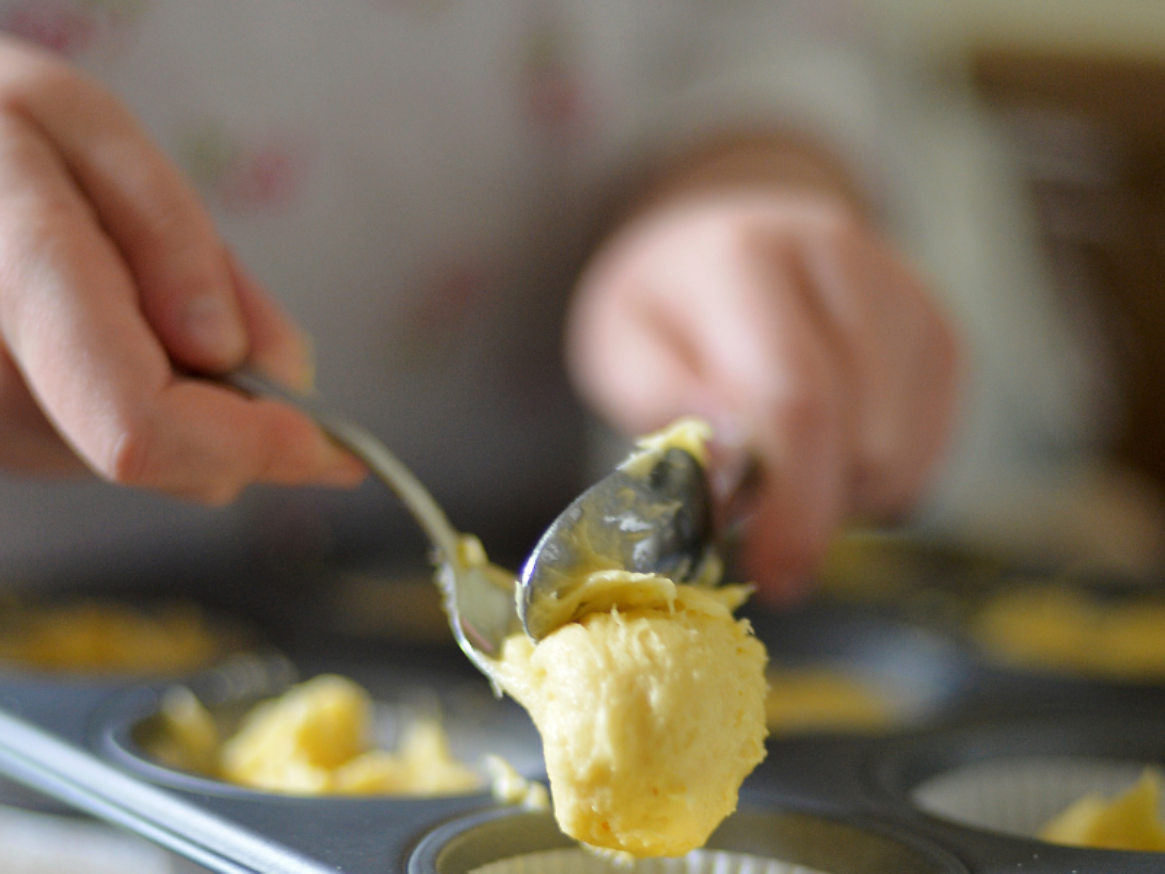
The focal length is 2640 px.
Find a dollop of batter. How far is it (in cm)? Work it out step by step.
Pixel: (310, 743)
Opposite edges: (159, 730), (479, 772)
Size in the image = √((479 - 159)² + (772 - 730)²) = 323 px
Real size ≈ 4.5 cm
Distance from the camera = focal length × real size / size in the image = 2640 × 4.5 / 323 = 36.8 cm
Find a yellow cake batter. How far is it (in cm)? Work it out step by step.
Pixel: (643, 700)
Opposite edges: (639, 852), (659, 434)
Size in the image = √((659 - 639)² + (852 - 434)²) = 418 px
Real size ≈ 5.1 cm
Distance from the camera = focal length × real size / size in the image = 2640 × 5.1 / 418 = 32.2 cm
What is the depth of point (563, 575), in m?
0.329
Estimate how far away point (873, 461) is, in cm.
44.2
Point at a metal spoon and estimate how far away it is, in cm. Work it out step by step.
Pixel: (448, 547)
Opposite edges: (250, 370), (509, 633)
Size in the image = √((509 - 250)² + (633 - 370)²) = 369 px
Real size ≈ 4.8 cm
Distance from the camera = focal length × real size / size in the image = 2640 × 4.8 / 369 = 34.3 cm
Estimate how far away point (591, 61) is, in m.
0.541
